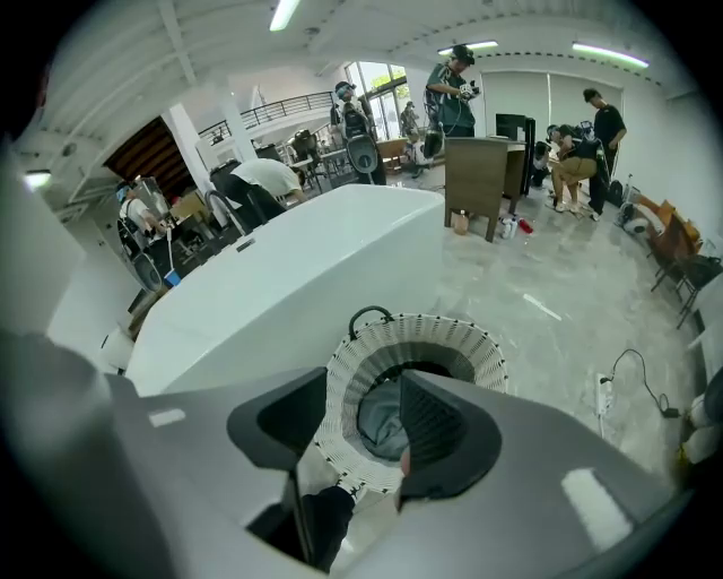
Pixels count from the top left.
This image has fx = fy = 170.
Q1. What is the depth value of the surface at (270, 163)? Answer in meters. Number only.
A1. 1.141

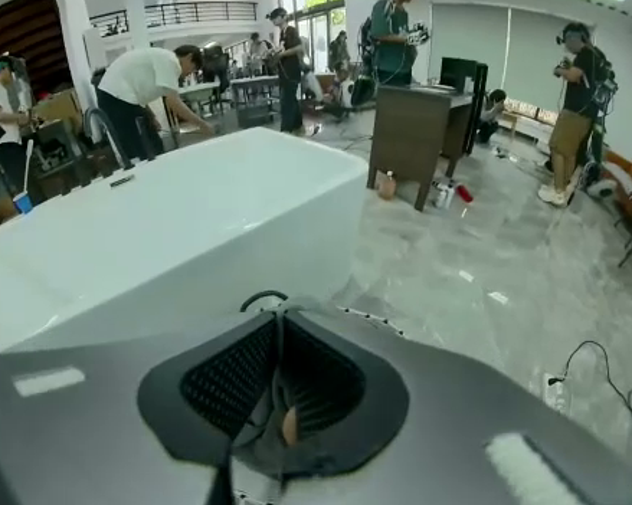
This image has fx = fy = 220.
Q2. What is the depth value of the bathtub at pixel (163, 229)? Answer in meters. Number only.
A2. 0.809

